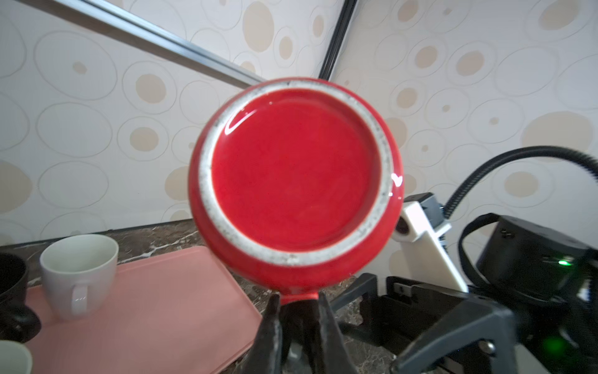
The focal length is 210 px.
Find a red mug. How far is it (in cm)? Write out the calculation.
Position in the image: (296, 168)
Endpoints: (220, 107), (372, 259)
Size in pixels = √((372 − 220)² + (259 − 107)²) = 215 px
True size ≈ 7.3 cm
Depth = focal length × true size ÷ size in pixels = 210 × 7.3 ÷ 215 = 7.1 cm
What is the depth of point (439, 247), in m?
0.185
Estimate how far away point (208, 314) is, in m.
0.402
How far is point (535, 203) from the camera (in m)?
0.490
